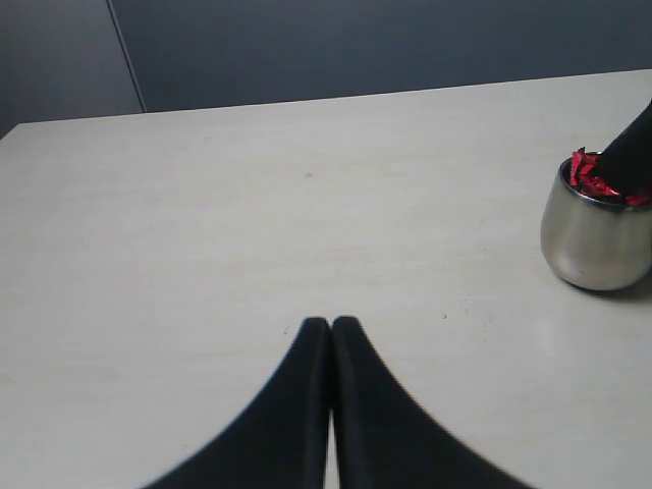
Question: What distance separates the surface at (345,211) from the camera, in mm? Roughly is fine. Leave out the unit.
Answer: 479

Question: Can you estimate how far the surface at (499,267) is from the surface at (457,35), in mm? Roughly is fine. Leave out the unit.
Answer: 658

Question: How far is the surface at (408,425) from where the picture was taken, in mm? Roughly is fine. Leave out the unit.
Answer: 73

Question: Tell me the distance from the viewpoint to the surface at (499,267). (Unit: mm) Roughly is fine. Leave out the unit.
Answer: 395

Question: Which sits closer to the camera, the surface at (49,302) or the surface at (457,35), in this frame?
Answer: surface at (49,302)

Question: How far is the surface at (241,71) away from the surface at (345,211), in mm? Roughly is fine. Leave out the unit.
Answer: 579

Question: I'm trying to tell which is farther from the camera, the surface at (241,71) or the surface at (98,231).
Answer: surface at (241,71)

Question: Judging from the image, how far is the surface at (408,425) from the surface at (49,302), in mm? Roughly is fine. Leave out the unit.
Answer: 407

